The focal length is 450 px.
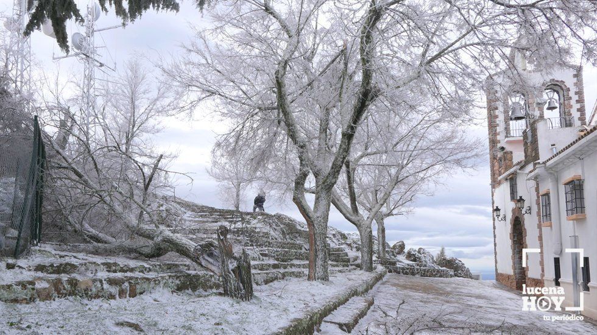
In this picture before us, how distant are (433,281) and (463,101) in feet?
39.4

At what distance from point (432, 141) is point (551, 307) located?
6.54 metres

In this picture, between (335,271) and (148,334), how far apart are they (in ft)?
33.9

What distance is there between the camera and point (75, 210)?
7449 mm

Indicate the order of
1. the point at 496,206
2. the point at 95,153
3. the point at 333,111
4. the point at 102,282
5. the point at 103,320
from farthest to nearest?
the point at 496,206, the point at 333,111, the point at 95,153, the point at 102,282, the point at 103,320

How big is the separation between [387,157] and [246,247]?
818 centimetres

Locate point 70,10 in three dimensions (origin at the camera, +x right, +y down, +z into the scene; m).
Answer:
(-2.23, -1.53, 4.44)

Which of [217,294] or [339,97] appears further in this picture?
[339,97]

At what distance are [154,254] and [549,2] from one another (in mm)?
7478

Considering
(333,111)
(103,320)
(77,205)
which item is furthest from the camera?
(333,111)

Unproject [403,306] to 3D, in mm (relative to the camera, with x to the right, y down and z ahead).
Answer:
(2138, 2832, 9250)

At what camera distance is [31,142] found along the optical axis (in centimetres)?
683

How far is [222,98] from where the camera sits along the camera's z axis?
1095 cm

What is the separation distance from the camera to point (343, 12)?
26.5ft

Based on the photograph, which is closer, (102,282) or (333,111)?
(102,282)

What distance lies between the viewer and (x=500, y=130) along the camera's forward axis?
2034cm

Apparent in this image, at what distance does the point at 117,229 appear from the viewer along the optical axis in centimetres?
834

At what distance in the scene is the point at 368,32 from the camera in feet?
26.1

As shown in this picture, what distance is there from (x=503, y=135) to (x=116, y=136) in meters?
16.7

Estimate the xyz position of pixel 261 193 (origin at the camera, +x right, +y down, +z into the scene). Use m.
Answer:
(-1.66, 1.17, 20.47)

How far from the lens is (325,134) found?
10.5m

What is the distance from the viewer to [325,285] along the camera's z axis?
8.68m

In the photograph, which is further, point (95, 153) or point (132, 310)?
point (95, 153)
